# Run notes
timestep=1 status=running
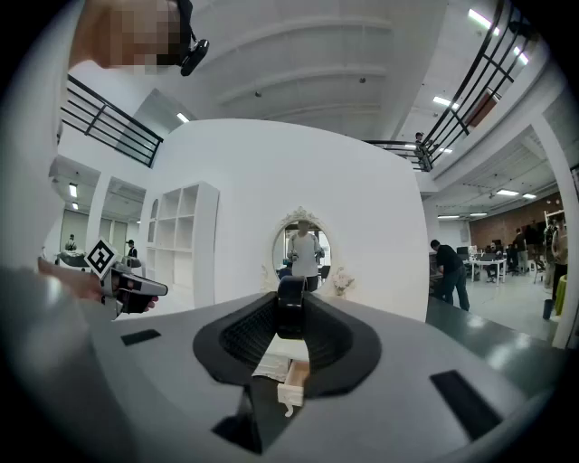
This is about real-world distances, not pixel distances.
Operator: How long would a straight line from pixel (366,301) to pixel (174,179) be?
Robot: ~262.0 cm
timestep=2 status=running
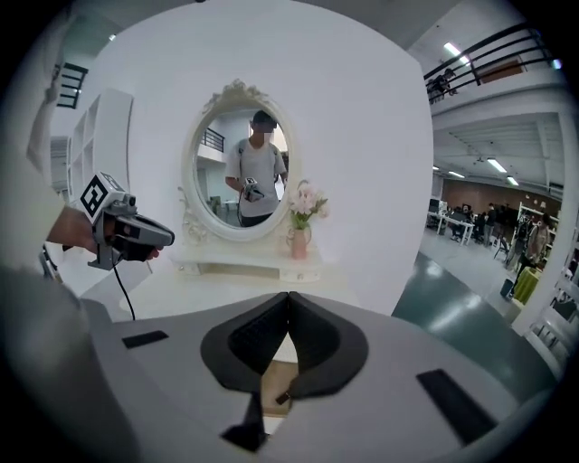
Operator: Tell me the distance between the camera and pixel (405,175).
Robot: ~52.7 cm
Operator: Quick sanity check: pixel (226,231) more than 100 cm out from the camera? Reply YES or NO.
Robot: NO
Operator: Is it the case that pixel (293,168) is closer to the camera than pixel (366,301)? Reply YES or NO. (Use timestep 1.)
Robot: NO
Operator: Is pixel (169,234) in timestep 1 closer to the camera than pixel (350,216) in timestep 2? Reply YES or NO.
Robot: NO
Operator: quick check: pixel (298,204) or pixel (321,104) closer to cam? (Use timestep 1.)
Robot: Pixel (298,204)
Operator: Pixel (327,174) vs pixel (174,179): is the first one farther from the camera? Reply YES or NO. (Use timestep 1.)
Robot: NO
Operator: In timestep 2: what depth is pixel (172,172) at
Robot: ~51.2 cm
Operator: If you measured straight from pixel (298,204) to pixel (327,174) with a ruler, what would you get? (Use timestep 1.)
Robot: ~34.1 cm
